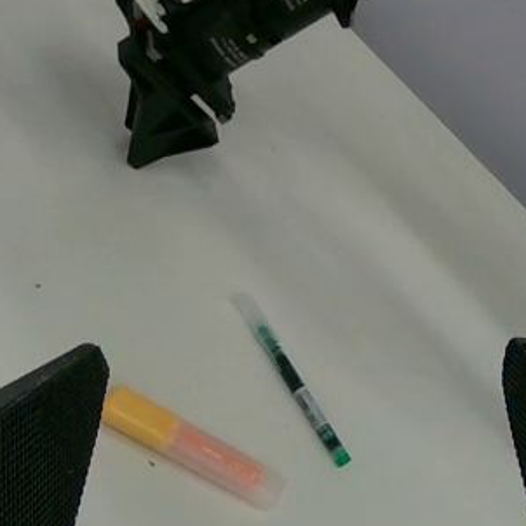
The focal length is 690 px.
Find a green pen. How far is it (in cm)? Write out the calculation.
Location: (244, 302)
Endpoints: (241, 295), (345, 464)
Apparent size = √((345 - 241)² + (464 - 295)²) = 198 px
Real size ≈ 14.4 cm
Depth = focal length × real size / apparent size = 690 × 14.4 / 198 = 50.2 cm
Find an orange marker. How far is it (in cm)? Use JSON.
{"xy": [131, 415], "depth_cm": 38.9}
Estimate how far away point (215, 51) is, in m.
0.464
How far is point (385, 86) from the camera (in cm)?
84.0
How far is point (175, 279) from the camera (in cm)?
49.0
